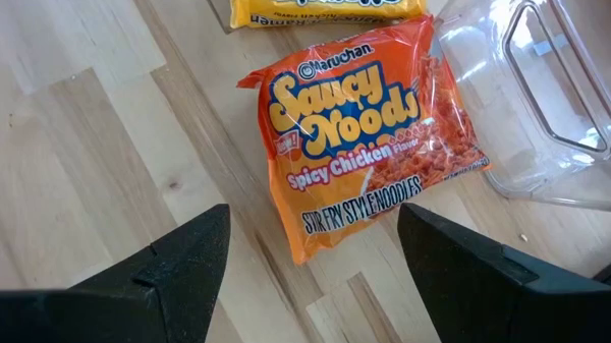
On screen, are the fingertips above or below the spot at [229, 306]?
In the frame, the fingertips are above the spot at [229, 306].
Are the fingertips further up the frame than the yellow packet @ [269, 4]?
No.
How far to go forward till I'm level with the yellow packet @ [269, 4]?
It's 12.9 cm.
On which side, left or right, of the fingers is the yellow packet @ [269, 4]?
Left, judging by the image.
